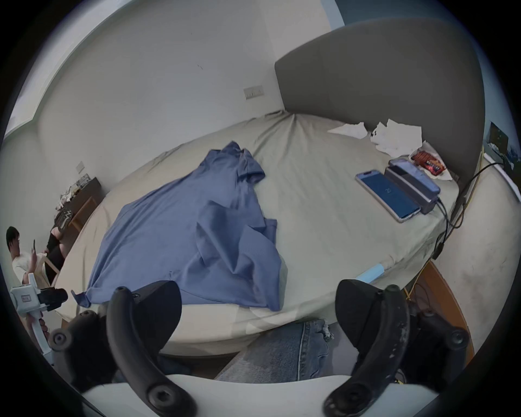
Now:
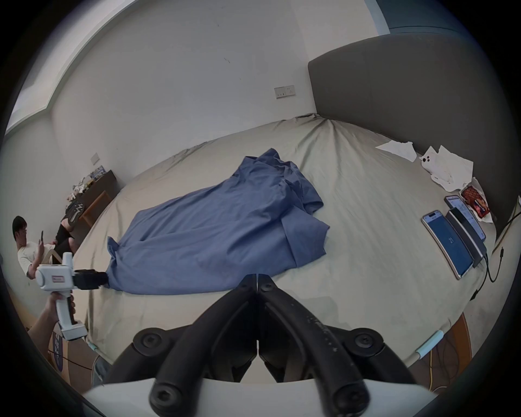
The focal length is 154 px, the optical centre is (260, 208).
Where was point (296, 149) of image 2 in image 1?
[256, 140]
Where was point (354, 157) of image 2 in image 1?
[303, 140]
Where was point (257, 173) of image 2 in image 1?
[219, 161]
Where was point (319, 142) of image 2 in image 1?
[278, 132]
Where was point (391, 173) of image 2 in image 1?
[334, 148]
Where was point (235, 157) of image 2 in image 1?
[205, 153]
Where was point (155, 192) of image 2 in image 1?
[137, 189]
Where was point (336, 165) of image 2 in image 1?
[284, 148]
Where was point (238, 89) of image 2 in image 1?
[210, 93]
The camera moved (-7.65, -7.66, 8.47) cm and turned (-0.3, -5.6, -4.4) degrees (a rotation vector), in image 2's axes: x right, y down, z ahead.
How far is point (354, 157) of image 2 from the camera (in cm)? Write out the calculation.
In image 1: (303, 140)
Lens distortion: too large to triangulate
Depth ≈ 43.6 cm
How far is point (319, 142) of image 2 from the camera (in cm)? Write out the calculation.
In image 1: (278, 132)
Lens distortion: too large to triangulate
Depth ≈ 58.9 cm
